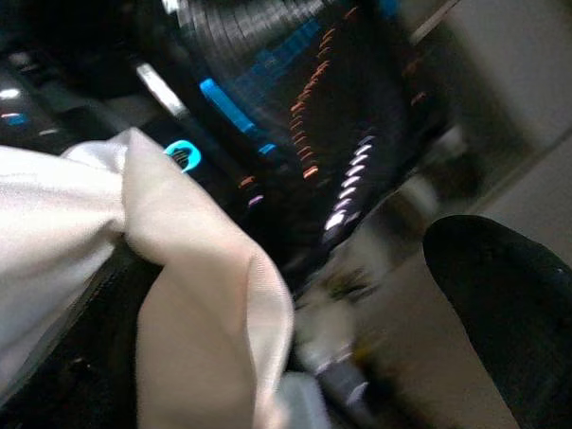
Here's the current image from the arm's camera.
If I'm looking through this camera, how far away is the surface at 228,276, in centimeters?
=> 8
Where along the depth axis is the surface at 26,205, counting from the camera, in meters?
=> 0.08
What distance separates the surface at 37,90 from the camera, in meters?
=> 0.38
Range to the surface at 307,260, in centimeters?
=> 45
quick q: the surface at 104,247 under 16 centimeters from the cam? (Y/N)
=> Y
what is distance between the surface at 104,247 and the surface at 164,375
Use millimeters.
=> 32
